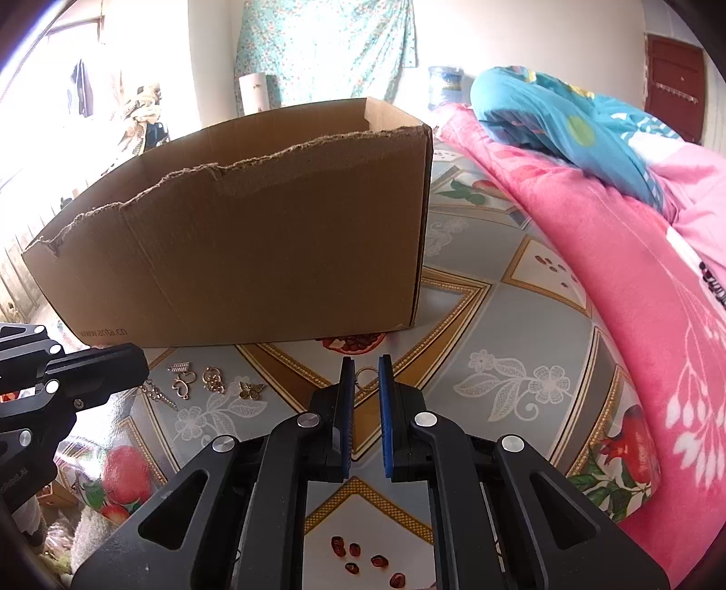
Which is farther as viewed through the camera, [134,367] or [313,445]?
[134,367]

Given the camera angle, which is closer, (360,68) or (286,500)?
(286,500)

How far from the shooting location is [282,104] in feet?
5.689

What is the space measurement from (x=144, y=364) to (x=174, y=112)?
83.89 inches

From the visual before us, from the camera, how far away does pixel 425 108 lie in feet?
5.592

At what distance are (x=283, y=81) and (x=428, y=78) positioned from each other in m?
1.092

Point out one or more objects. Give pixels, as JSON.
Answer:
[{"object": "small wire ring", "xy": [365, 376]}, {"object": "butterfly charm", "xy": [251, 389]}, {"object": "pink quilt", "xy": [613, 254]}, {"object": "tiny scissors charm", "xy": [159, 394]}, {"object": "patterned cloth", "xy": [522, 318]}]

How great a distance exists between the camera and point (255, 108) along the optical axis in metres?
1.580

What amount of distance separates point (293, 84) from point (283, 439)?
2358mm

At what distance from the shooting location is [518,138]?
0.360 metres

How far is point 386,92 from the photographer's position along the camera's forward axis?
1683mm

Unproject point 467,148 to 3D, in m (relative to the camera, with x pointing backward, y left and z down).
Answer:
(-0.489, -0.199, -0.309)

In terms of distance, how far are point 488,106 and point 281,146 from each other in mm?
347

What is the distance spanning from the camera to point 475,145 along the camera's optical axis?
0.463m

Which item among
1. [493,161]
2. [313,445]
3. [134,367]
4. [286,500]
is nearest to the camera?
[286,500]

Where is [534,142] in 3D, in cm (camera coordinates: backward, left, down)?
(-34.9, -27.1, -25.8)

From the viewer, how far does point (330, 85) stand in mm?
1642

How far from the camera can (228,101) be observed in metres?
1.552
